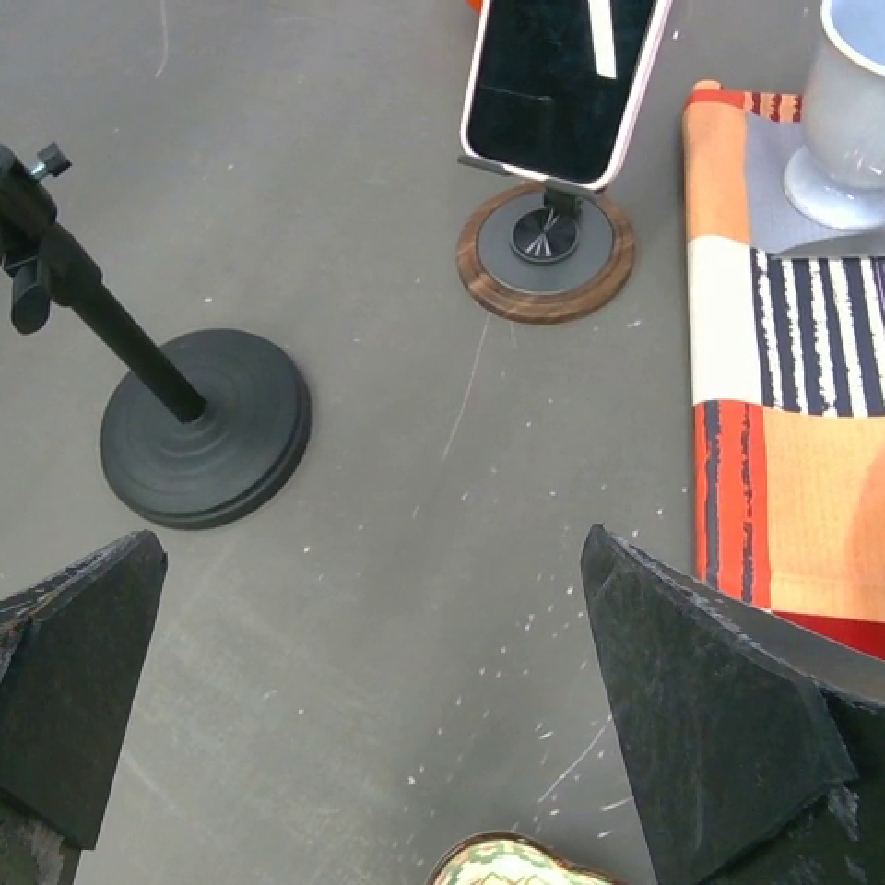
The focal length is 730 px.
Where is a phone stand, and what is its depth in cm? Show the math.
Position in the image: (544, 257)
Edges: (459, 241), (630, 270)
Span in the image = √((630 - 459)² + (270 - 241)²) = 173 px
Actual span ≈ 9.2 cm
Depth = focal length × actual span / span in the image = 730 × 9.2 / 173 = 38.8 cm
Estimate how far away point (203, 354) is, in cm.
38.2
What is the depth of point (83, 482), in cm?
38.1
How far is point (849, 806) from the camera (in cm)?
6.6
